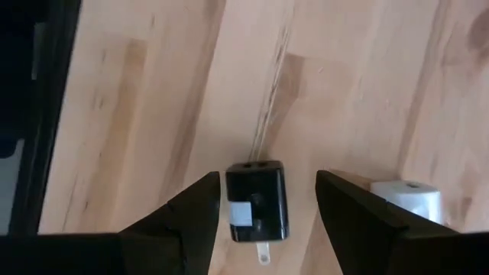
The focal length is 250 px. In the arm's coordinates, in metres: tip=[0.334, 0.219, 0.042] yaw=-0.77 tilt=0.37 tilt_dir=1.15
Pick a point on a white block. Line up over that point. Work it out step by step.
White block: pixel (408, 199)
Going straight down, the gripper lands at: (276, 173)
Gap right in the image ≈ 0.068 m
Gap up in the image ≈ -0.013 m
Image right, in the arm's axes = (cos(yaw), sin(yaw)) = (cos(-0.77), sin(-0.77)) = (0.718, -0.696)
Image up, in the arm's axes = (-sin(yaw), cos(yaw)) = (0.696, 0.718)
Move = gap right × image right + gap up × image up = 0.068 × (0.718, -0.696) + (-0.013) × (0.696, 0.718) = (0.040, -0.057) m
Target = tip + move = (0.334, 0.219) + (0.040, -0.057) = (0.374, 0.162) m
Distance to move = √(0.040² + (-0.057)²) = 0.070 m
Lined up before moving (within 0.02 m)? 0.070 ≥ 0.02, so no
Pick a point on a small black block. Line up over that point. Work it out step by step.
Small black block: pixel (257, 202)
Going straight down, the gripper lands at: (276, 173)
Gap right in the image ≈ -0.009 m
Gap up in the image ≈ -0.016 m
Image right, in the arm's axes = (cos(yaw), sin(yaw)) = (cos(-0.77), sin(-0.77)) = (0.718, -0.696)
Image up, in the arm's axes = (-sin(yaw), cos(yaw)) = (0.696, 0.718)
Move = gap right × image right + gap up × image up = -0.009 × (0.718, -0.696) + (-0.016) × (0.696, 0.718) = (-0.018, -0.005) m
Target = tip + move = (0.334, 0.219) + (-0.018, -0.005) = (0.316, 0.214) m
Distance to move = √((-0.018)² + (-0.005)²) = 0.019 m
Lined up before moving (within 0.02 m)? 0.019 < 0.02, so yes
